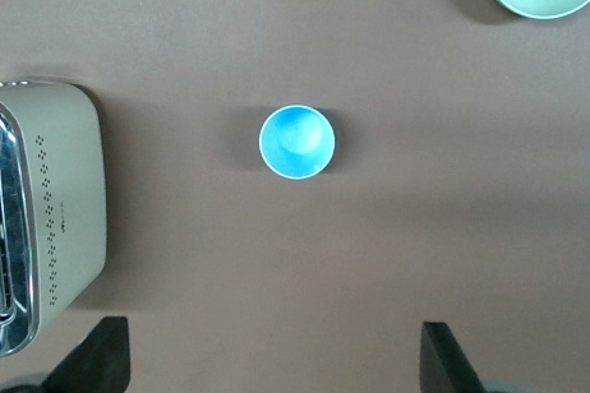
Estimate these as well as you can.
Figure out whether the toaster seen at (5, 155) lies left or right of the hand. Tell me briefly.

To reach the toaster seen at (5, 155), the hand has to go left.

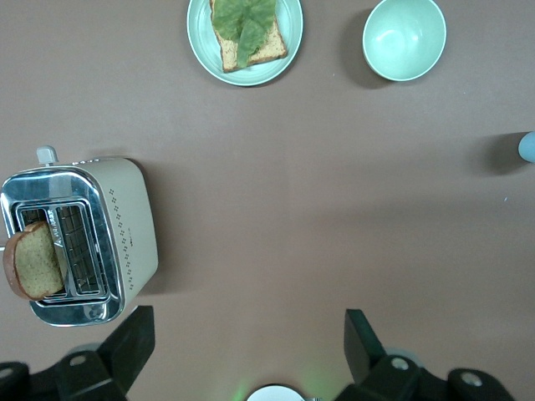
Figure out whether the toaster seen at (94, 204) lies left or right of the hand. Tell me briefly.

To reach the toaster seen at (94, 204), the hand has to go left.

